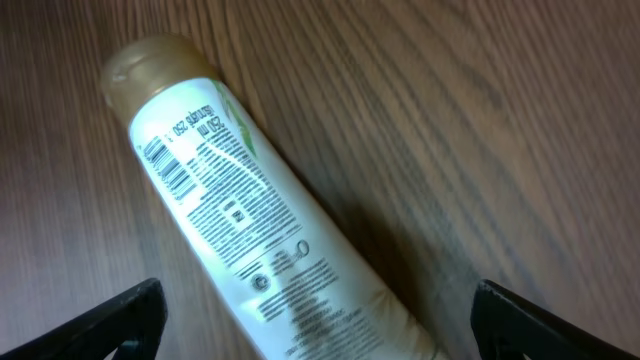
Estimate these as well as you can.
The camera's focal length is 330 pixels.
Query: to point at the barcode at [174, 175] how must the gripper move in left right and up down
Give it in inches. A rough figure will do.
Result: The gripper is lined up with the barcode at [174, 175] once it moves 2 inches left and 1 inch up.
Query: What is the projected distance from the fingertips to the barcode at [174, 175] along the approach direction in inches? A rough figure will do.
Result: For the fingertips to be even with the barcode at [174, 175], the arm must advance 2 inches.
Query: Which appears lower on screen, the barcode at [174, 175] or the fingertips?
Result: The fingertips are lower in the 2D image.
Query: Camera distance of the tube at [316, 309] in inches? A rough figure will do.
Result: Measured from the camera, the tube at [316, 309] is 5 inches away.
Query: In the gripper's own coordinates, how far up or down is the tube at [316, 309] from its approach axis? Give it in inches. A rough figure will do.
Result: The up/down offset of the tube at [316, 309] from the tool axis, in gripper coordinates, is 1 inch down.
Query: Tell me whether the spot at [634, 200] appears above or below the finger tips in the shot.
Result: The spot at [634, 200] appears above the finger tips in the shot.
